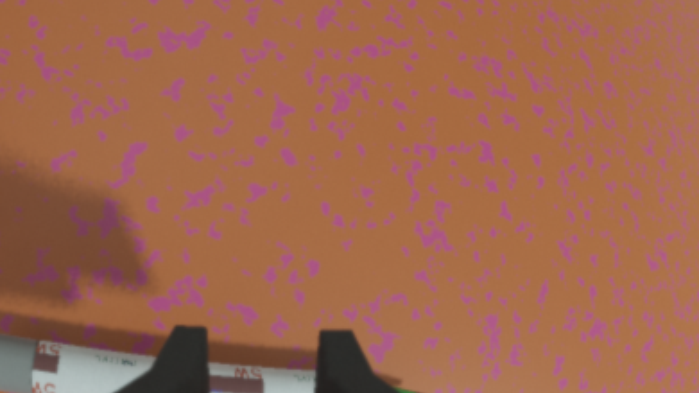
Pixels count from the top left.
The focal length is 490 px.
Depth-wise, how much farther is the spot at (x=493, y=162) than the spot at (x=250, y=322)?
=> 6.6 centimetres
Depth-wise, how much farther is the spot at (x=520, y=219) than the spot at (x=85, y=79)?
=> 6.9 centimetres
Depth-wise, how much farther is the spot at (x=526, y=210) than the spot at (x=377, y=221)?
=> 3.7 centimetres
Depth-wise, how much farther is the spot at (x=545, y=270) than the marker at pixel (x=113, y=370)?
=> 10.2 centimetres
